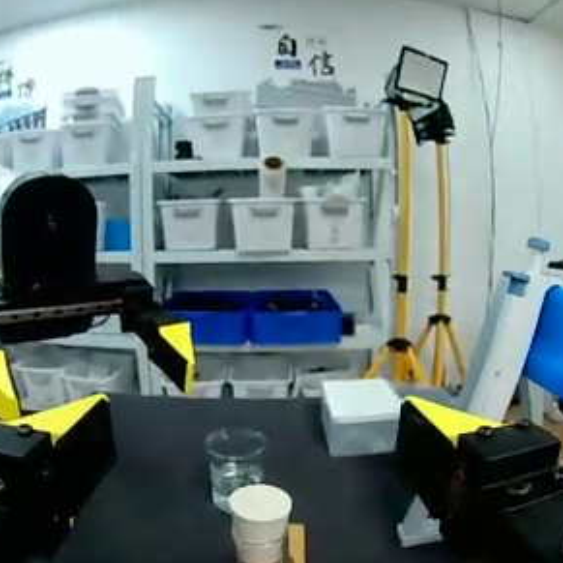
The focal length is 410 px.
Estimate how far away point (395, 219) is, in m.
1.741
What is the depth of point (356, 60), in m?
2.265
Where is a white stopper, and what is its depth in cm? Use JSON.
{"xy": [260, 552], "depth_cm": 11.8}
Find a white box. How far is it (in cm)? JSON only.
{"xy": [186, 217], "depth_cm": 185.6}
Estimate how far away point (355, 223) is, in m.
1.813
